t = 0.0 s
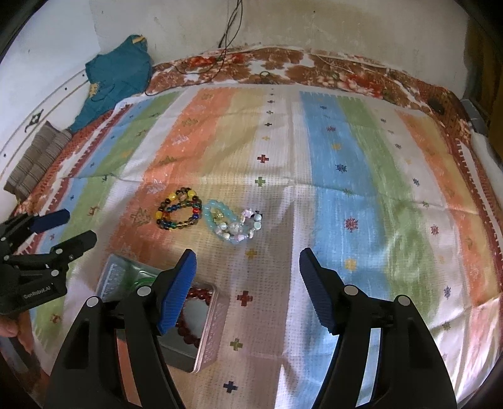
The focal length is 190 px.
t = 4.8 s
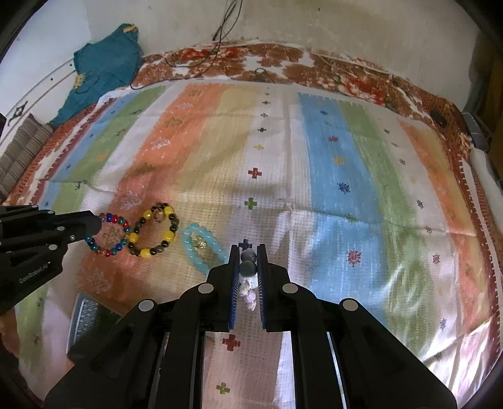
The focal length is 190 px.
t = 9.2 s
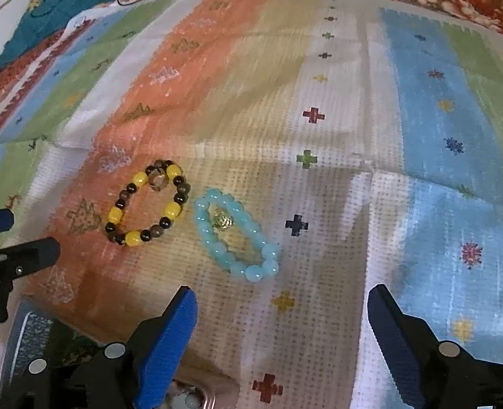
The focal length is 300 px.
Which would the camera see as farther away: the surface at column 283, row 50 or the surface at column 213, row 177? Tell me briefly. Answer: The surface at column 283, row 50, by depth.
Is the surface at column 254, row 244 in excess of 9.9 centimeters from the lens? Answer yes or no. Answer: Yes.
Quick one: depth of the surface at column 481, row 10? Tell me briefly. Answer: 39 centimeters.
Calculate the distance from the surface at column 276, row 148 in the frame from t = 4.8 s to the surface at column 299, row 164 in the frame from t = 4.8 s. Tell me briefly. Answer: Somewhere around 5 centimeters.
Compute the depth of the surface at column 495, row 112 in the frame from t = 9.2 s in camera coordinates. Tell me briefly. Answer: About 25 centimeters.
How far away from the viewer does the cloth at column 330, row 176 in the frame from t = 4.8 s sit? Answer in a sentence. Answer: It's roughly 29 centimeters from the lens.
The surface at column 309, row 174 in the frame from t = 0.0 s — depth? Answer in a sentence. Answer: I'd estimate 30 centimeters.
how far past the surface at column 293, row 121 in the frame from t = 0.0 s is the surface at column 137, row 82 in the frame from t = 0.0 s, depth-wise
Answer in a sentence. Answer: Depth difference is 22 centimeters.
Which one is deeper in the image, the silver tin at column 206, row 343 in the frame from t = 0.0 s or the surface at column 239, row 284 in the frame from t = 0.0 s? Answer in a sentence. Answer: The more distant is the surface at column 239, row 284 in the frame from t = 0.0 s.
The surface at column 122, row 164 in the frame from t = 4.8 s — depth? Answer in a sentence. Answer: It's roughly 30 centimeters from the lens.
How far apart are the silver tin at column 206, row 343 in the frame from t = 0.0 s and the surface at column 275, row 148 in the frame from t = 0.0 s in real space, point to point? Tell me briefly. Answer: Roughly 32 centimeters.
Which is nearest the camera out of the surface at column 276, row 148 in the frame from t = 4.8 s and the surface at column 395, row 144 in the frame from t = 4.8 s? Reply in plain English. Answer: The surface at column 276, row 148 in the frame from t = 4.8 s, by the look of it.
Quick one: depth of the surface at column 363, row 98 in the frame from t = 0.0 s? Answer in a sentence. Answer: The depth is 49 centimeters.
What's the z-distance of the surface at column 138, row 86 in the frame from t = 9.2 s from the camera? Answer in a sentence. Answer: The camera is 33 centimeters from the surface at column 138, row 86 in the frame from t = 9.2 s.
